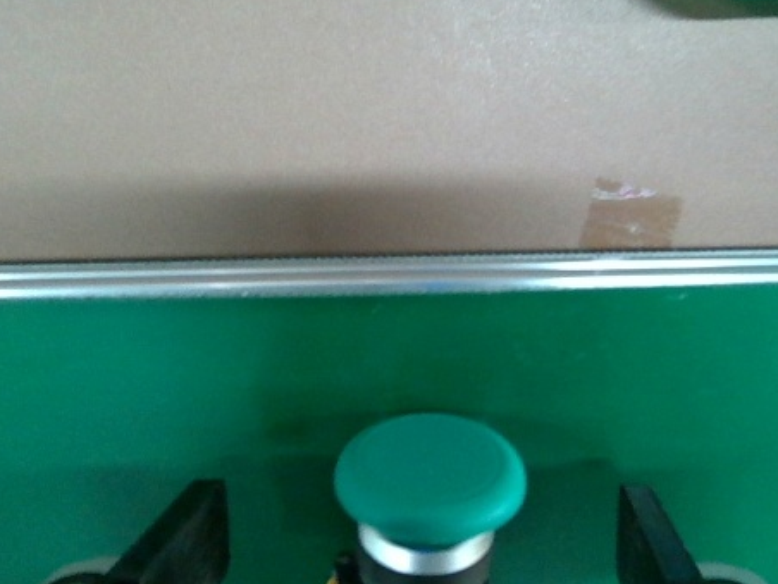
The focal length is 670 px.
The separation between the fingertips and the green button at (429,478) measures 3 centimeters.
